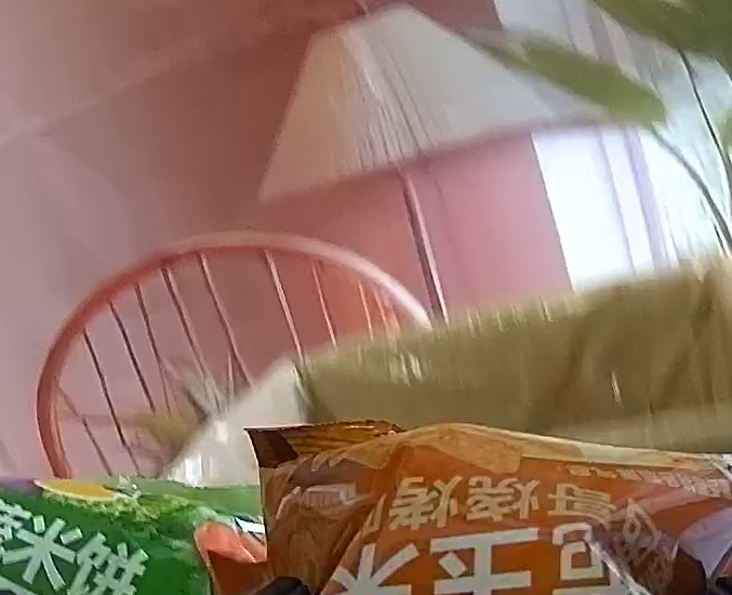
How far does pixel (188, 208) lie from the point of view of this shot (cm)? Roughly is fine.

67 cm

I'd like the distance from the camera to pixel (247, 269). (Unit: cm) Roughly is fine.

68 cm

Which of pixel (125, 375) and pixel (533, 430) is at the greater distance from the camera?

pixel (125, 375)

